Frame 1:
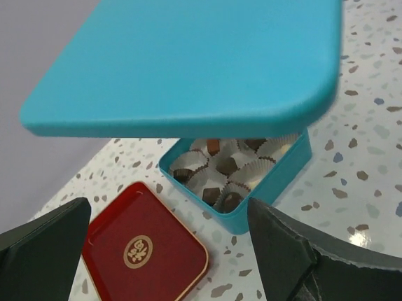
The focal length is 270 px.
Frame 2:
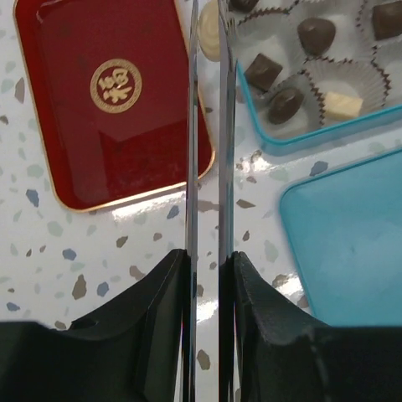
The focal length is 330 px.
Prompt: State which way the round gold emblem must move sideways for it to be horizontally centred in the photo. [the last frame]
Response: Right.

